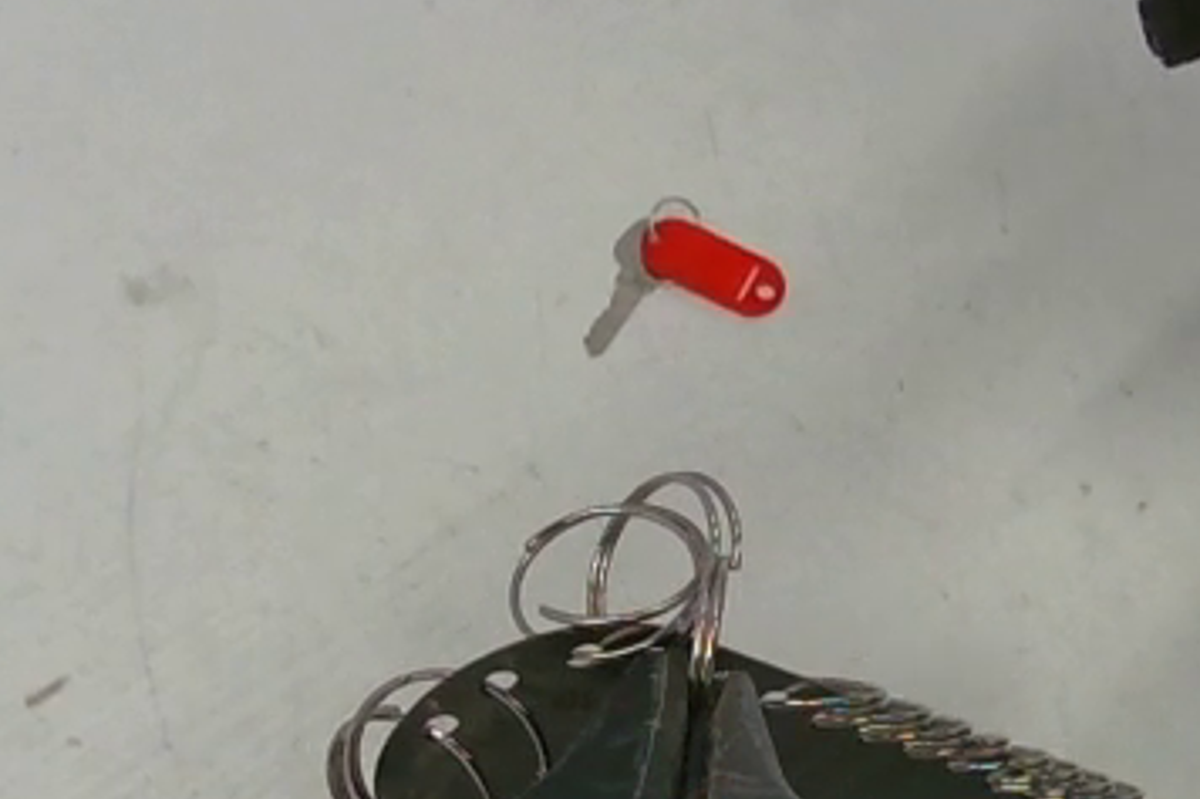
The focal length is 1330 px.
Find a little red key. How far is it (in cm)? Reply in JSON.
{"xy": [692, 257], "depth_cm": 42.2}
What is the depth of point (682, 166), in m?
0.441
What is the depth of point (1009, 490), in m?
0.401
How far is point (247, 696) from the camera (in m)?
0.364
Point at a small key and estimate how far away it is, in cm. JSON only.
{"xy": [632, 281], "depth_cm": 42.3}
